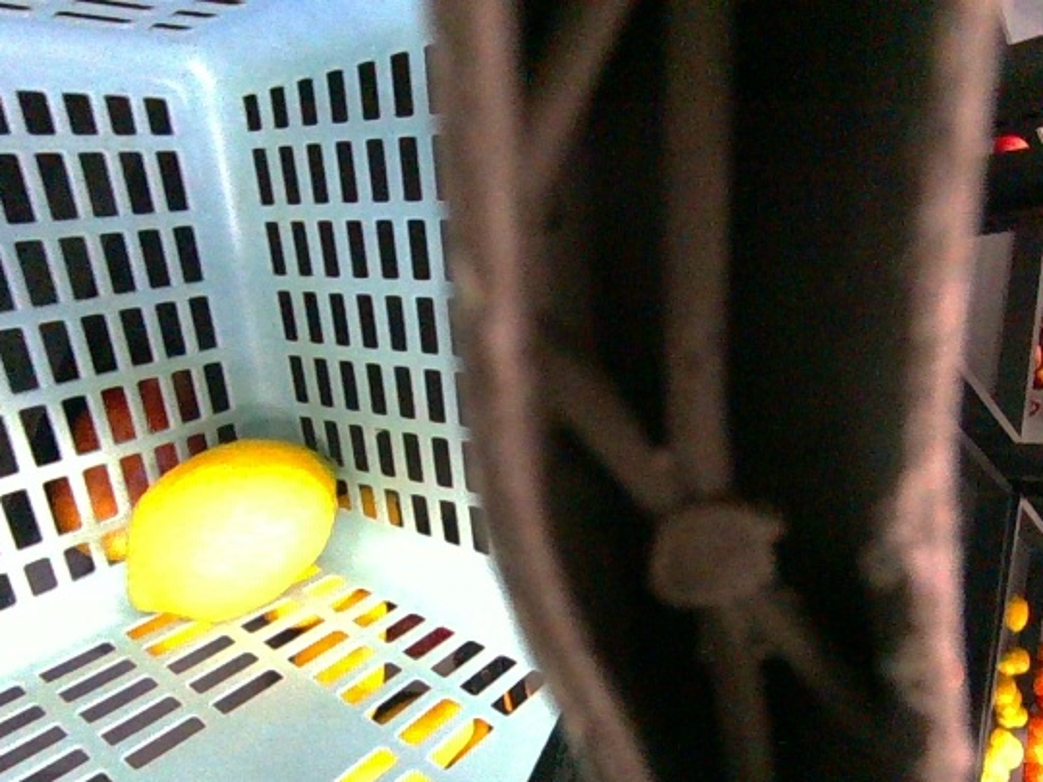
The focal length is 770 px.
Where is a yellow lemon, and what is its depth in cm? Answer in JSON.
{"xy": [228, 524], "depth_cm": 28.0}
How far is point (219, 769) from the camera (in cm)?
22.9
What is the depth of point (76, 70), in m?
0.244
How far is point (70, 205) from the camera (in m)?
0.254
